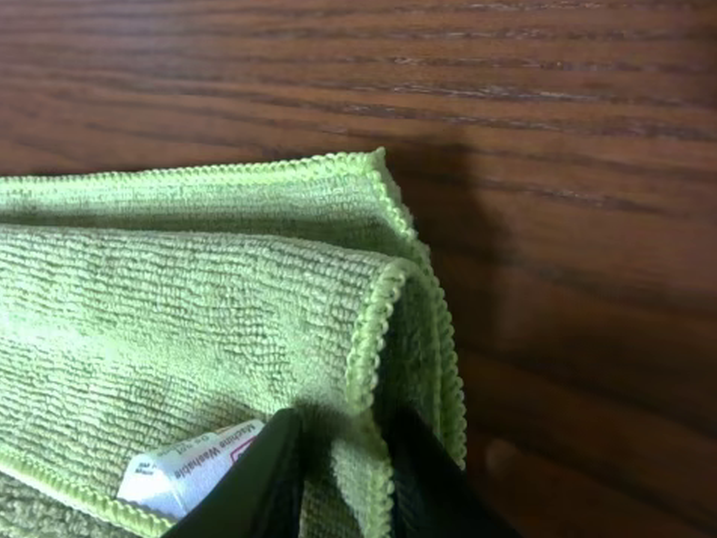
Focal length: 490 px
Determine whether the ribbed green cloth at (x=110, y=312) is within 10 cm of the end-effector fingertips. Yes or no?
yes
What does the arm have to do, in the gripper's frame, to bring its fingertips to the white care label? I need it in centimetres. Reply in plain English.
3.2 cm left, 0.5 cm down and 0.3 cm back to get there.
